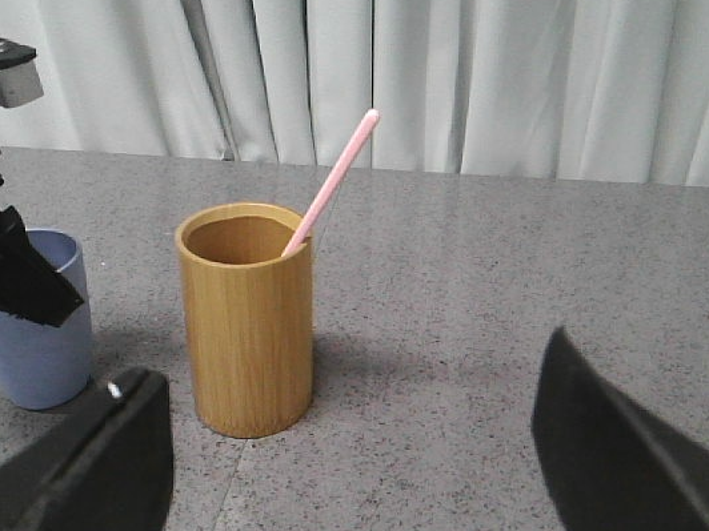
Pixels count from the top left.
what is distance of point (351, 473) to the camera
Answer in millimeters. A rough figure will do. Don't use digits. Four hundred six millimetres
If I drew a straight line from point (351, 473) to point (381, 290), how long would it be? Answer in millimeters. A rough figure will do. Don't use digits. Two hundred two millimetres
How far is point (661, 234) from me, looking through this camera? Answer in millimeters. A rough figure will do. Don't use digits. Six hundred seventy-one millimetres
